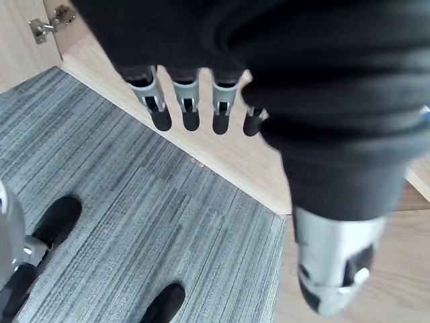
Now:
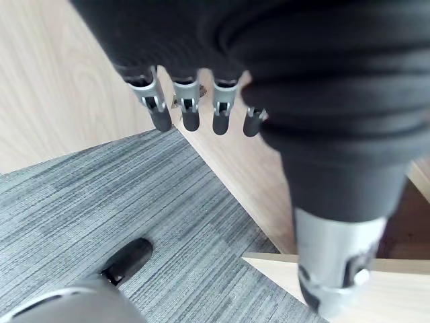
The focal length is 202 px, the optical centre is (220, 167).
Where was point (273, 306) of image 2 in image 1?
[221, 219]
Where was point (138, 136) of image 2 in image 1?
[18, 92]
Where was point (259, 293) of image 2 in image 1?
[206, 212]
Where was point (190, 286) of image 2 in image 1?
[137, 227]
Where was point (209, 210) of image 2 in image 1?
[136, 154]
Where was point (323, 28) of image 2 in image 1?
on the gripper
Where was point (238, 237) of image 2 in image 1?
[174, 172]
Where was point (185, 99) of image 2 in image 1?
on the gripper
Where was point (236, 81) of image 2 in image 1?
on the gripper
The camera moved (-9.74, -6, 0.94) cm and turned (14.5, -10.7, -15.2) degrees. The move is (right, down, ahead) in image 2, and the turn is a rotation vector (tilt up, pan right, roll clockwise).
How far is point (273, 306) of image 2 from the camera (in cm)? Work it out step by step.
Match in image 1: (221, 219)
Lens distortion: small
Without the rotation = (221, 219) rotated by (-14.5, 10.7, 15.2) degrees = (238, 283)
Shift in x = 238 - 273 = -35 px
Pixels from centre = 238 - 220 = 18 px
Depth = (focal length * move right - pixels from centre * move ahead) / shift = (202 * (-9.74) - 18 * 0.94) / (-35) = (-1967.48 - 16.92) / (-35) = -1984.4 / (-35) = 56.7 cm
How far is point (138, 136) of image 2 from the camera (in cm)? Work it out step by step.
Match in image 1: (18, 92)
Lens distortion: small
Without the rotation = (18, 92) rotated by (-14.5, 10.7, 15.2) degrees = (107, 117)
Shift in x = 107 - 138 = -31 px
Pixels from centre = 107 - 220 = -113 px
Depth = (focal length * move right - pixels from centre * move ahead) / shift = (202 * (-9.74) - (-113) * 0.94) / (-31) = (-1967.48 - (-106.22)) / (-31) = -1861.26 / (-31) = 60.0 cm
